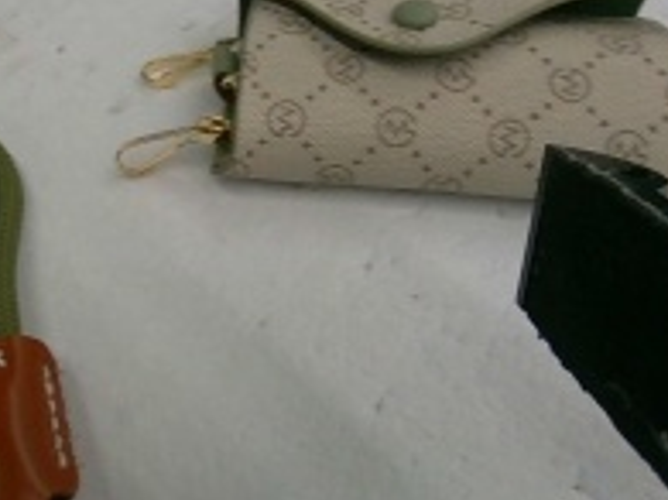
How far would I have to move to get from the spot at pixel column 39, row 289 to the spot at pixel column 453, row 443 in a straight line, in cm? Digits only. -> 9
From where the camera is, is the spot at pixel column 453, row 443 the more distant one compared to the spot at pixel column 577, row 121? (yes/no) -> no
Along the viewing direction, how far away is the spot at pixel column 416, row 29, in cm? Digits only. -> 17
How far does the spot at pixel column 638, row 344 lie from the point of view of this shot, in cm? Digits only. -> 9
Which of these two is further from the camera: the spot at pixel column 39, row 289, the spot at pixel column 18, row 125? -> spot at pixel column 18, row 125
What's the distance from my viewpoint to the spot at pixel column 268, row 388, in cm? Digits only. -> 15
